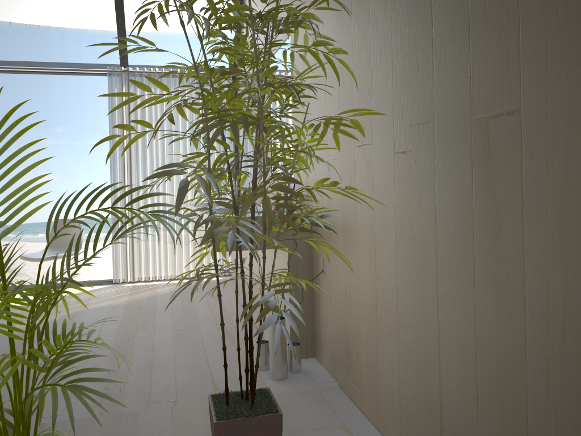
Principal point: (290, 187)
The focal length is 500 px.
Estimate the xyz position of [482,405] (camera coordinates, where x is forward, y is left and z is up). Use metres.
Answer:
(1.27, -0.48, -0.55)

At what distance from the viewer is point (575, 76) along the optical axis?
96 centimetres

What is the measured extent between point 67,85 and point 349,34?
1405 cm

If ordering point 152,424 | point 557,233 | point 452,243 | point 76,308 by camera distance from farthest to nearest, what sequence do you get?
point 76,308 > point 152,424 > point 452,243 > point 557,233

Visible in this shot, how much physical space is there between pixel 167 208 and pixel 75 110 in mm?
10869

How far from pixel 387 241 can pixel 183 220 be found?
353cm

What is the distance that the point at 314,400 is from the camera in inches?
85.6

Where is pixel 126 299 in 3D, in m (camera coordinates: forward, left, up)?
(4.24, 1.39, -0.94)

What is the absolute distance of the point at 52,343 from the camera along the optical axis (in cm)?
307

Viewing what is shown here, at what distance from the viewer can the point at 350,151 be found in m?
2.12

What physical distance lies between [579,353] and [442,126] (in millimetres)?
679

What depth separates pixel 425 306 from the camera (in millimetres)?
1535

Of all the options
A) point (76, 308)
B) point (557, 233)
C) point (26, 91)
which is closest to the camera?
point (557, 233)

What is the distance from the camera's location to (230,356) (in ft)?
9.04

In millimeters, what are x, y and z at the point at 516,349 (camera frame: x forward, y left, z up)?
(1137, -512, -367)

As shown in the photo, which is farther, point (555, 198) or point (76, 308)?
point (76, 308)

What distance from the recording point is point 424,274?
1.54 meters

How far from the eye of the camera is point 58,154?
14204 millimetres

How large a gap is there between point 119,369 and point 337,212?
1.41 meters

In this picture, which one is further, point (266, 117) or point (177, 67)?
point (177, 67)

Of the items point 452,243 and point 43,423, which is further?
point 43,423

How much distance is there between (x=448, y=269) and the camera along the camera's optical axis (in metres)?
1.40

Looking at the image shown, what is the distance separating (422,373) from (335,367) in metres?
0.89
